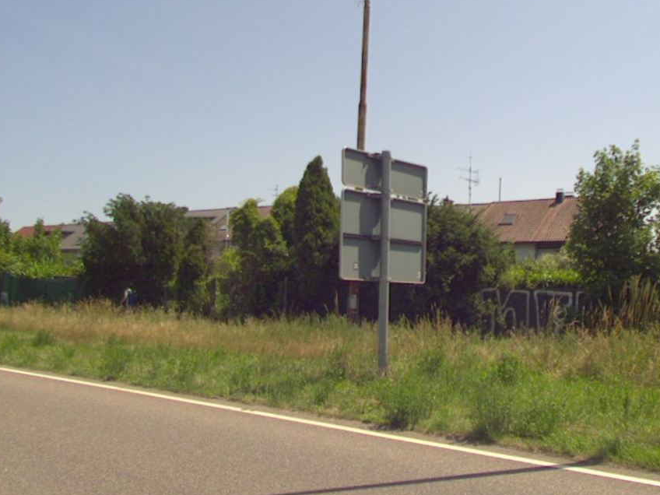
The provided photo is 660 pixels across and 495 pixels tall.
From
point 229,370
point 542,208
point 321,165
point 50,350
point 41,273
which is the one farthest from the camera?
point 542,208

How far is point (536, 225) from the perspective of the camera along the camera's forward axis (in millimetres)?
60214

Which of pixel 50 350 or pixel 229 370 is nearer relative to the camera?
pixel 229 370

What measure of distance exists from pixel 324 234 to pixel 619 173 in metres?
8.69

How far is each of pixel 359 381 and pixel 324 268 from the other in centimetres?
1272

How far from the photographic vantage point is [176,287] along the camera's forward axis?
1123 inches

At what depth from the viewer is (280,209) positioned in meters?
27.5

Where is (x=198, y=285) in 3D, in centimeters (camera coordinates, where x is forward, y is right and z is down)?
(2821, -470, 132)

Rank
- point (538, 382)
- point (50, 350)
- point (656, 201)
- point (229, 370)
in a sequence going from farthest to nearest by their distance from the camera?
point (656, 201) → point (50, 350) → point (229, 370) → point (538, 382)

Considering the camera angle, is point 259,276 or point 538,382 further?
point 259,276

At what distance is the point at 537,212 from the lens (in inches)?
2446

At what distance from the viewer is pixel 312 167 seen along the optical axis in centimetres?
2459

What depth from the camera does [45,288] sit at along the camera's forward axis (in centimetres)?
3593

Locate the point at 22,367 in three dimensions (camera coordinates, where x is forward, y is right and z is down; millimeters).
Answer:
(13177, -5140, 1959)

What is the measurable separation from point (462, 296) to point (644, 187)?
5.49m

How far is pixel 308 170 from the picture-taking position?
970 inches

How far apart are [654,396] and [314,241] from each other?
15.2 meters

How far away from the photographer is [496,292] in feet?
69.7

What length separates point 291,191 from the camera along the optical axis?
2850 cm

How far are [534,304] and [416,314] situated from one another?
10.6 ft

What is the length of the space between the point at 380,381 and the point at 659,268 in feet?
36.3

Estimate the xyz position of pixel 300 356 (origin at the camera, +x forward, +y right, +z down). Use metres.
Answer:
(14.15, -0.53, 1.94)

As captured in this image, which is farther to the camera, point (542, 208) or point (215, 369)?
point (542, 208)
